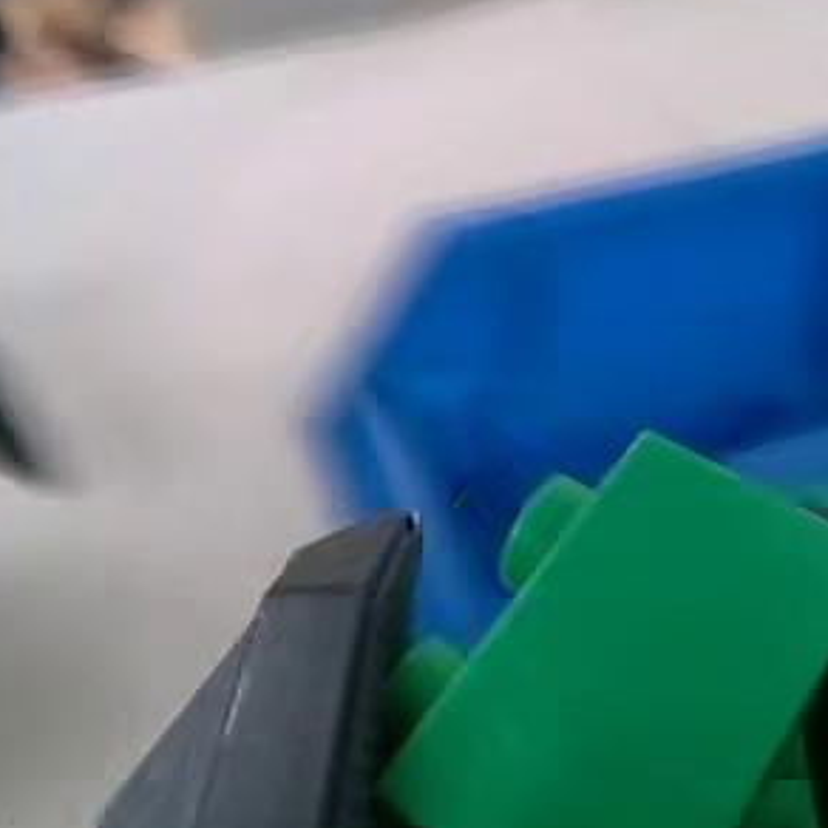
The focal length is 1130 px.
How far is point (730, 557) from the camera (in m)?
0.078
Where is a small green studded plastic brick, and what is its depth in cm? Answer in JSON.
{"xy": [628, 696], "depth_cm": 7.4}
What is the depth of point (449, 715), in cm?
7.3
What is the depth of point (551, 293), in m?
0.271
